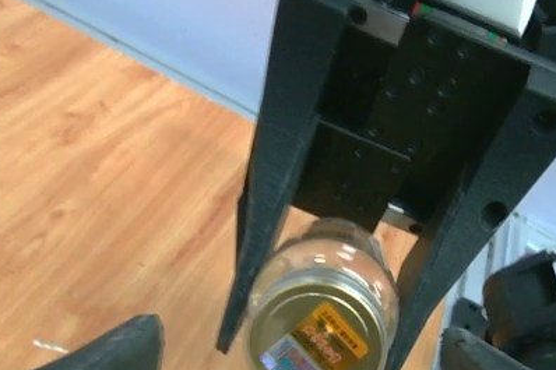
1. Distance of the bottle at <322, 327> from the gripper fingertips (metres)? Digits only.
0.007
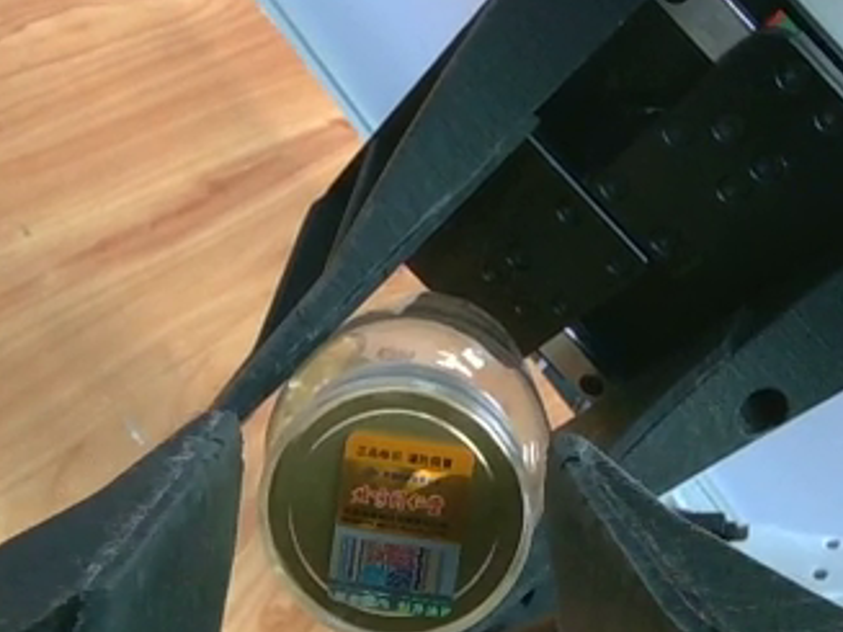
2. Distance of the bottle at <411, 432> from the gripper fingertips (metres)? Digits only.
0.010
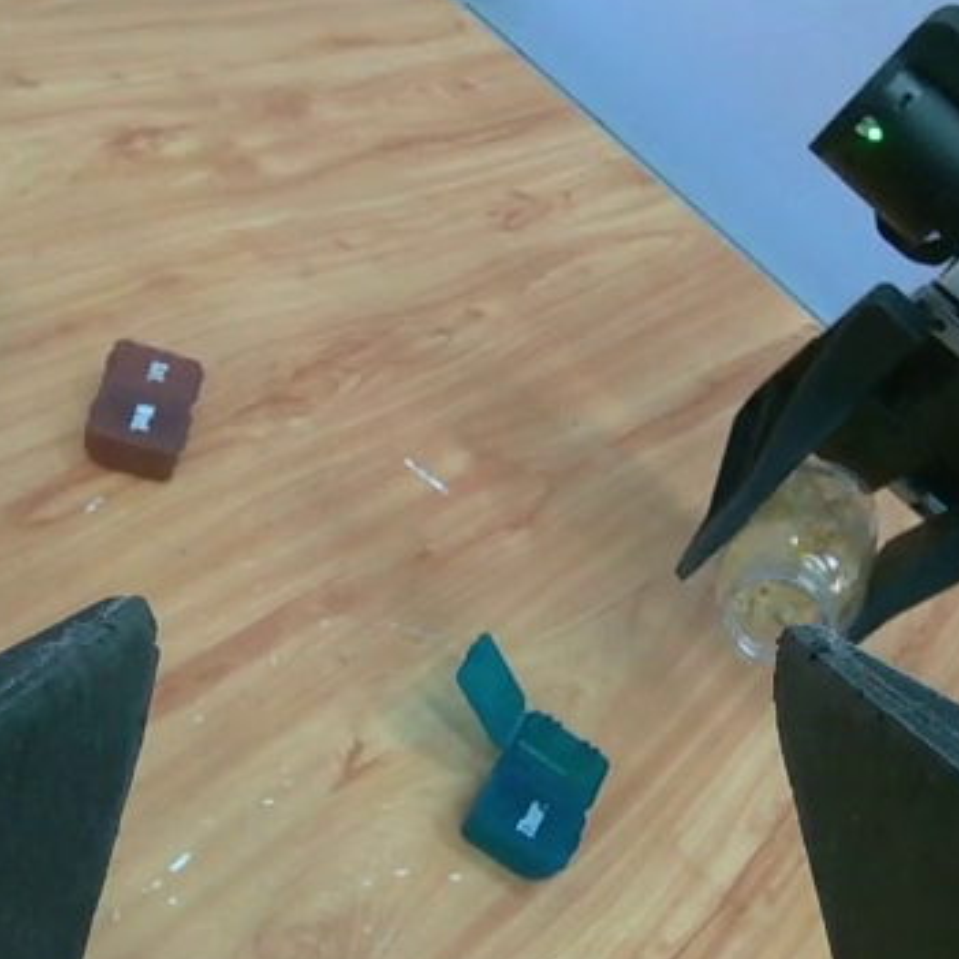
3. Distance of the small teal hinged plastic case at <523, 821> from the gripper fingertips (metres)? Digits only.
0.265
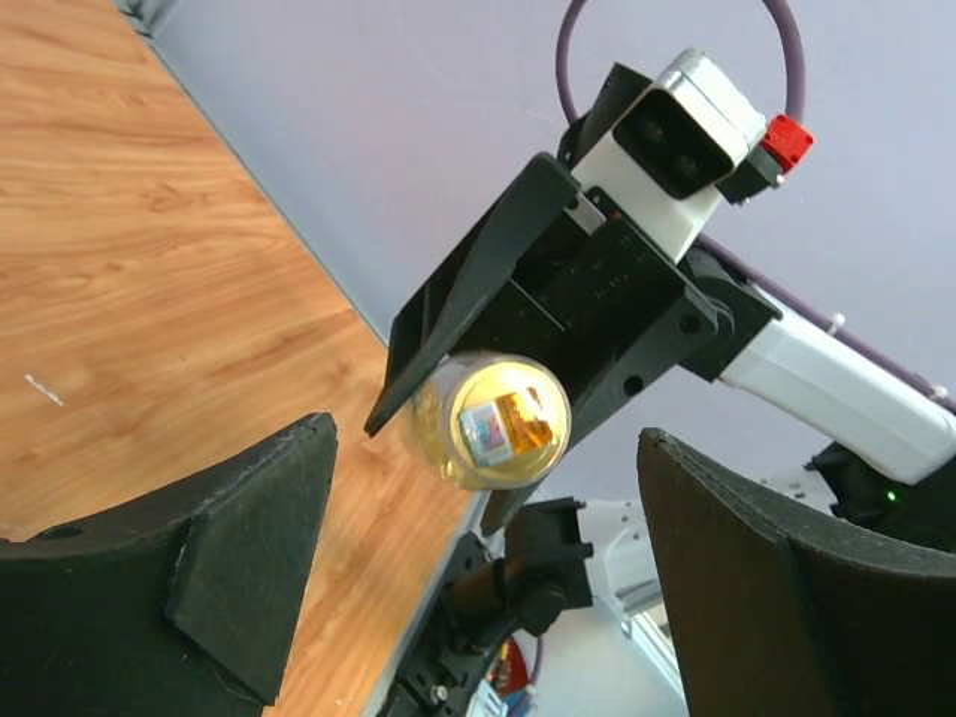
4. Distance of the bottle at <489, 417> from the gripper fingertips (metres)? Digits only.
0.023
